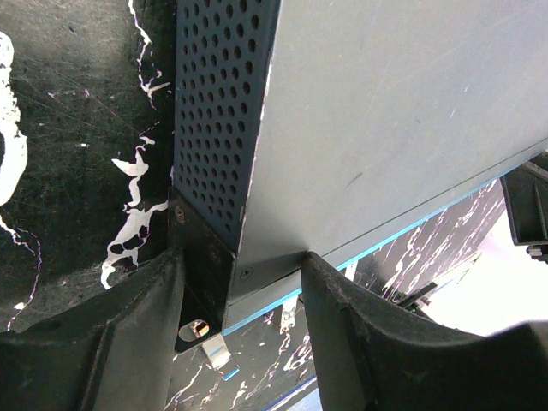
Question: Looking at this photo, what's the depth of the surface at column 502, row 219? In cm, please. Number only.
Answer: 72.8

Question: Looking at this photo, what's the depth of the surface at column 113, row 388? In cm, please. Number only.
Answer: 6.6

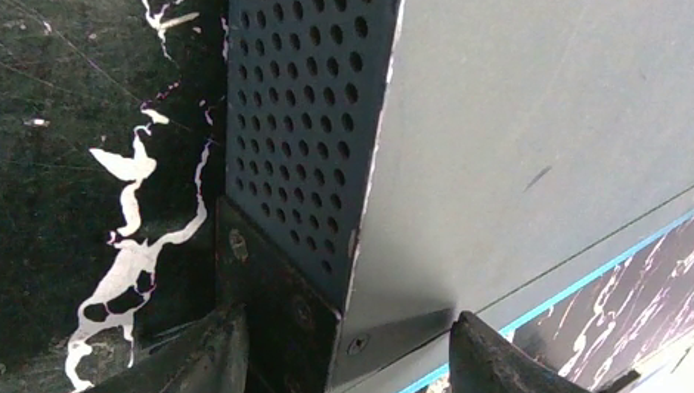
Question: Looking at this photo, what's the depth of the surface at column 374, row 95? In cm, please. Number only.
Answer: 9.2

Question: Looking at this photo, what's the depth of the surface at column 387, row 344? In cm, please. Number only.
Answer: 13.3

